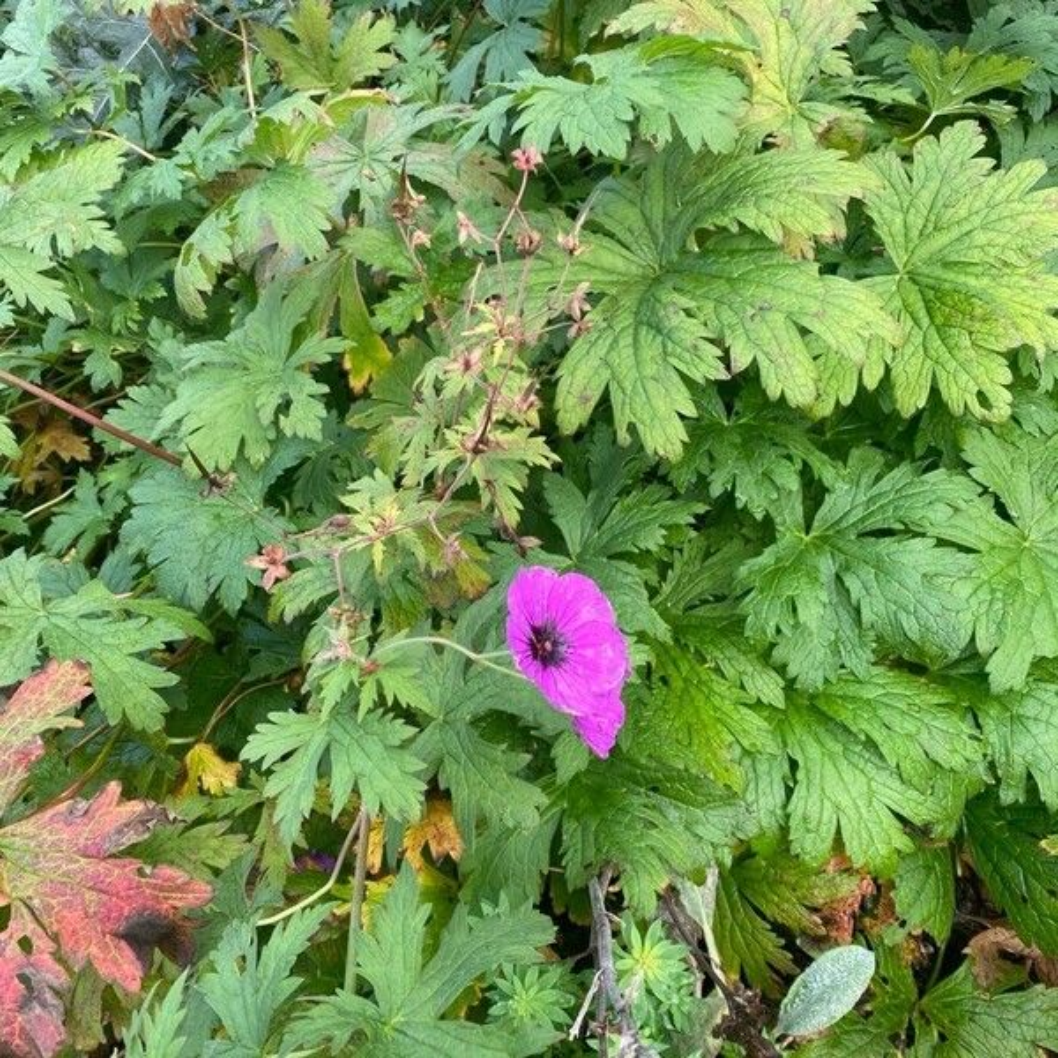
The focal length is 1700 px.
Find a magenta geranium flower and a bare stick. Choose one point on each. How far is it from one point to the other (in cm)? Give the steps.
Magenta geranium flower: pixel (570, 649), depth ≈ 41.2 cm
Bare stick: pixel (357, 898), depth ≈ 45.2 cm
Gap in the image plane ≈ 8.9 cm
Depth gap = 45.2 - 41.2 = 4.0 cm
Total distance = √(gap in the image plane² + depth gap²) = √(8.9² + 4.0²) = 9.8 cm
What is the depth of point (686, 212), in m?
0.468
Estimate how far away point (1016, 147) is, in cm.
53.4
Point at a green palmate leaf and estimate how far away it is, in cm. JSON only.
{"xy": [699, 307], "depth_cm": 45.4}
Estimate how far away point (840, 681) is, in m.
0.475
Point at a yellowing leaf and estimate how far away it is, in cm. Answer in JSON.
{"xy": [432, 834], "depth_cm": 47.4}
